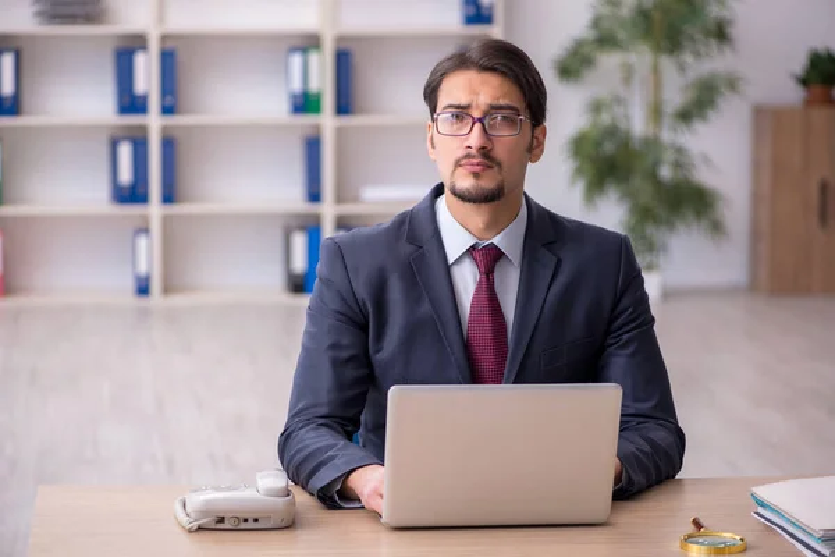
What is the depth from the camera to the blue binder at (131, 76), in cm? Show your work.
Edge pixels: (131, 47), (132, 114)
True span across the line of sight ≈ 35.9 cm
Span in pixels = √((132 − 131)² + (114 − 47)²) = 67 px
Focal length ≈ 1380 px
Depth = focal length × true span ÷ span in pixels = 1380 × 35.9 ÷ 67 = 739.4 cm
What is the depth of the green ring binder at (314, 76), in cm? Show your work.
Edge pixels: (314, 46), (313, 113)
True span across the line of sight ≈ 36.3 cm
Span in pixels = √((314 − 313)² + (113 − 46)²) = 67 px
Depth = focal length × true span ÷ span in pixels = 1380 × 36.3 ÷ 67 = 747.7 cm
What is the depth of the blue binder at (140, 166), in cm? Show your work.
Edge pixels: (140, 137), (140, 203)
True span across the line of sight ≈ 35.5 cm
Span in pixels = 203 − 137 = 66 px
Depth = focal length × true span ÷ span in pixels = 1380 × 35.5 ÷ 66 = 742.3 cm
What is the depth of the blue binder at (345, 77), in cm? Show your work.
Edge pixels: (344, 48), (344, 114)
True span across the line of sight ≈ 35.9 cm
Span in pixels = 114 − 48 = 66 px
Depth = focal length × true span ÷ span in pixels = 1380 × 35.9 ÷ 66 = 750.6 cm
